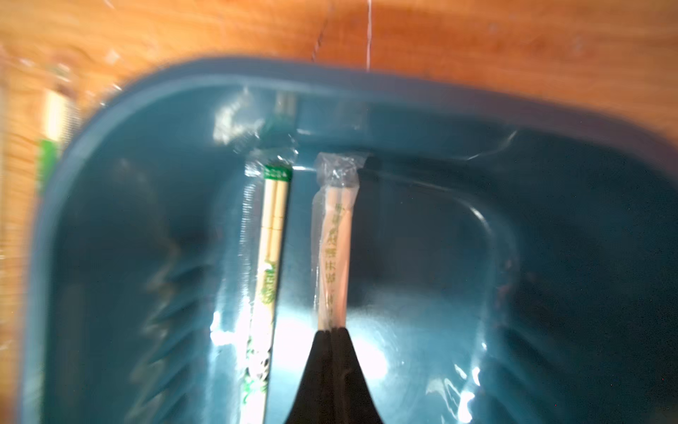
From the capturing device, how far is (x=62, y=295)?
2.48 inches

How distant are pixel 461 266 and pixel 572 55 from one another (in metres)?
0.101

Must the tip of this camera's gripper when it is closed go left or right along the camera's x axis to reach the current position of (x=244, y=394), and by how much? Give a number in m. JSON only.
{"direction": "left", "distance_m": 0.044}

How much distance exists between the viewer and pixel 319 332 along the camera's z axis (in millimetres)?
90

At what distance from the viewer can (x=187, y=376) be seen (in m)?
0.114

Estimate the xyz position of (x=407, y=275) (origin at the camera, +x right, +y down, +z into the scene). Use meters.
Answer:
(0.036, 0.031, 0.113)

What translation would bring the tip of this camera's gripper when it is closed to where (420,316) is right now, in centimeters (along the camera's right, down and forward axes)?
(4.2, -0.1, 2.0)

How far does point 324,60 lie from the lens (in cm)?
11.2

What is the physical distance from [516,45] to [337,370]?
0.145 metres

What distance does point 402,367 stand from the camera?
0.118 metres

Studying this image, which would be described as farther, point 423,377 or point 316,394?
point 423,377

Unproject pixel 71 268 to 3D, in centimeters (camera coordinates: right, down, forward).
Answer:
(-7.0, 1.6, 6.4)

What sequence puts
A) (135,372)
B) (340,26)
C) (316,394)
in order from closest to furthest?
(316,394) < (135,372) < (340,26)

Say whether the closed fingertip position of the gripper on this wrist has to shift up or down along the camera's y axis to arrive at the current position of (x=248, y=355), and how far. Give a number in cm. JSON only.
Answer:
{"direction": "down", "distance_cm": 1.8}

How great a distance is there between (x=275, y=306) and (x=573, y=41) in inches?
6.97

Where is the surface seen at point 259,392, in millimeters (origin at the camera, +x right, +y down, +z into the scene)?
(-36, 86, 118)

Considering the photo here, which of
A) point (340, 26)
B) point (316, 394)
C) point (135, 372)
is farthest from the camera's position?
point (340, 26)

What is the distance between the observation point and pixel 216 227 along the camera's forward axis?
0.368 feet

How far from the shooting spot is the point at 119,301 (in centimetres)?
7.9

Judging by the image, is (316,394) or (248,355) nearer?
(316,394)

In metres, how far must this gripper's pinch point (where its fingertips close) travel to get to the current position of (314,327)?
0.025

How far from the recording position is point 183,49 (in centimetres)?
11.7

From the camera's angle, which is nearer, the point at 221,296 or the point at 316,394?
the point at 316,394

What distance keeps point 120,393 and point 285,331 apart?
6.3 cm

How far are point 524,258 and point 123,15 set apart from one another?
8.47 inches

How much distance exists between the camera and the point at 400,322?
4.57 inches

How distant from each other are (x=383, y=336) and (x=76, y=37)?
209 mm
